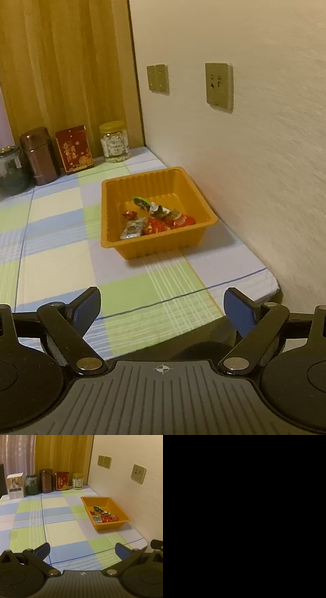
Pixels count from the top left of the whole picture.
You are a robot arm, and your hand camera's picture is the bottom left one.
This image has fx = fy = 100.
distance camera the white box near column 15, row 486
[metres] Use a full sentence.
The camera sees the white box near column 15, row 486 at a depth of 0.593 m.

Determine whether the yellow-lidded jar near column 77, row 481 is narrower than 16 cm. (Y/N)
Y.

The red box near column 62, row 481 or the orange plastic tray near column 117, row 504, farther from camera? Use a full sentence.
Of the red box near column 62, row 481 and the orange plastic tray near column 117, row 504, the one farther from the camera is the red box.

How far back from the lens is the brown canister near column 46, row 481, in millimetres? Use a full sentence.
In camera coordinates, the brown canister near column 46, row 481 has a depth of 710 mm.

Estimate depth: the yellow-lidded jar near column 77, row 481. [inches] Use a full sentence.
From the lens, the yellow-lidded jar near column 77, row 481 is about 32.1 in away.

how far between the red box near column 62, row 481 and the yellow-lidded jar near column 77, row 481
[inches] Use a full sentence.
Measured in 3D, the distance from the red box near column 62, row 481 to the yellow-lidded jar near column 77, row 481 is 5.4 in.

